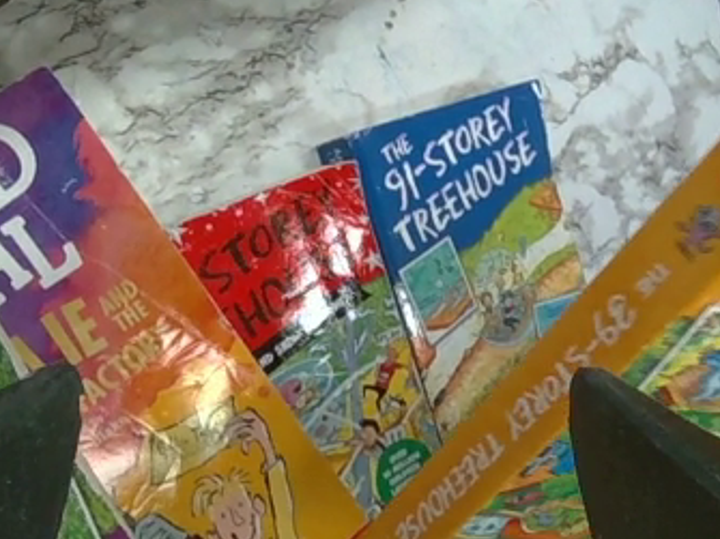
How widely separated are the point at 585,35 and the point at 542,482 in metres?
0.408

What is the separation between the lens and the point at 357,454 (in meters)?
0.353

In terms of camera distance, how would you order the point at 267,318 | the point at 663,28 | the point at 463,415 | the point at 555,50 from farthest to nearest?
the point at 663,28 → the point at 555,50 → the point at 463,415 → the point at 267,318

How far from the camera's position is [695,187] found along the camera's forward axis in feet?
0.555

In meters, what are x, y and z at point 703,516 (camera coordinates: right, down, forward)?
(0.038, 0.027, 0.091)

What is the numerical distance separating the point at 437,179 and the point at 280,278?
0.342 ft

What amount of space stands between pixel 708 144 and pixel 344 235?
409 mm

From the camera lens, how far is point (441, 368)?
390 mm

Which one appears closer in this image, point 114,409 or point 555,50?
point 114,409

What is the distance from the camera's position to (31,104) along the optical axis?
0.256 metres

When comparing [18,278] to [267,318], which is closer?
[18,278]

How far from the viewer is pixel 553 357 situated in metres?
0.193

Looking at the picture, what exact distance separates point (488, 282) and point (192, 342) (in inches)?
7.07

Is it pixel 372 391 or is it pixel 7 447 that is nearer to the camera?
pixel 7 447

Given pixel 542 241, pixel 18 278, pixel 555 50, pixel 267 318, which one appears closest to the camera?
pixel 18 278

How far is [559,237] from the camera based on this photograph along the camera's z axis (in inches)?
17.85

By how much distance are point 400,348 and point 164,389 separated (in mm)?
119

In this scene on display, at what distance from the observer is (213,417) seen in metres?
0.289

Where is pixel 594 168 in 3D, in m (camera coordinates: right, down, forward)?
(0.149, -0.064, 0.535)

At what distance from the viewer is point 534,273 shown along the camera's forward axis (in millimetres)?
439

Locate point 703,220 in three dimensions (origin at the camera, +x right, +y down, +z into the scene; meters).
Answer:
(0.069, -0.010, 0.168)

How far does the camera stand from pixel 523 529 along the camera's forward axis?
0.718 ft

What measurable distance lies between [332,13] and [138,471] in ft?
0.760
